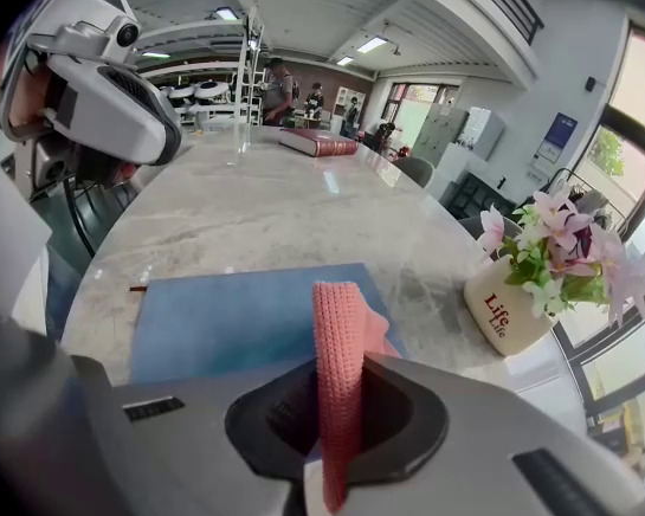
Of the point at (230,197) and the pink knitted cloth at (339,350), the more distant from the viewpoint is the point at (230,197).
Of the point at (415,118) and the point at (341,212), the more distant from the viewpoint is the point at (415,118).
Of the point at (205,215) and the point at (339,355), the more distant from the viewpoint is the point at (205,215).
